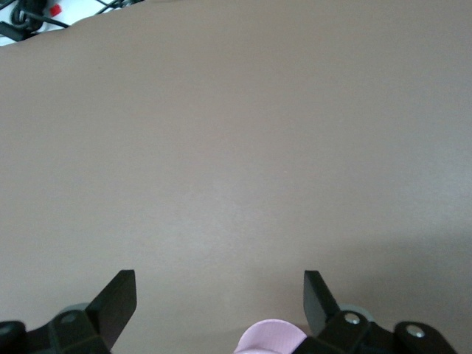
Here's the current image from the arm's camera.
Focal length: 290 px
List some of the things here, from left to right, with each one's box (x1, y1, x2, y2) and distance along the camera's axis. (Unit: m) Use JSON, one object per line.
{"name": "black cable", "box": [10, 0, 42, 32], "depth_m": 0.448}
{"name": "black cable", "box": [23, 10, 69, 28], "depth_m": 0.428}
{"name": "pink plastic cup", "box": [235, 319, 307, 354], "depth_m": 0.254}

